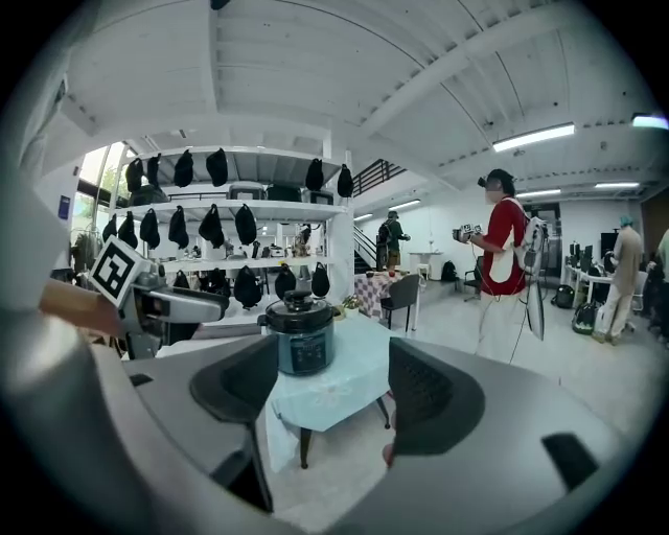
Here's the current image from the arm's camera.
Prompt: I want to know how far the spot at (319, 318) is from the camera. Reply in plain English.
Response: Depth: 19.3 in.

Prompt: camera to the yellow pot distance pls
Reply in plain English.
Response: I can't spot any yellow pot.

Prompt: How much further away from here is the spot at (415, 214) than the cooker at (304, 335)? Reply in plain English.
Response: by 158.4 in

